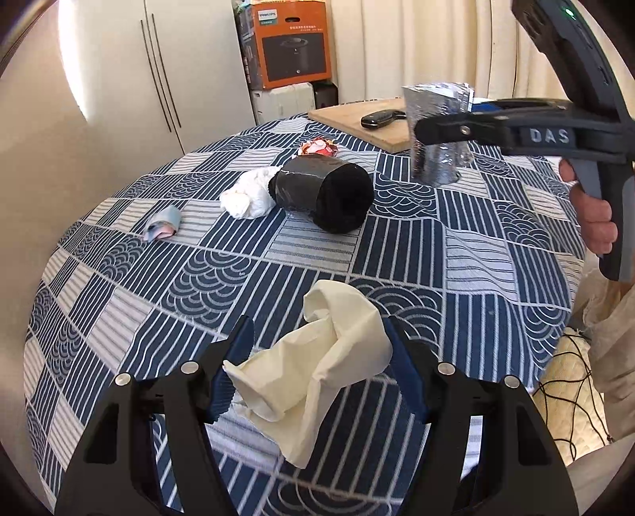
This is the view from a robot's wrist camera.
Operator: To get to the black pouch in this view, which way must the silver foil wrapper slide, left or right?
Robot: Left
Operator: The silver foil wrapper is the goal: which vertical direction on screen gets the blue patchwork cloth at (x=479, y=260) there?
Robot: Up
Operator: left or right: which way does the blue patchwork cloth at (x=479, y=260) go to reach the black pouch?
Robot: Left
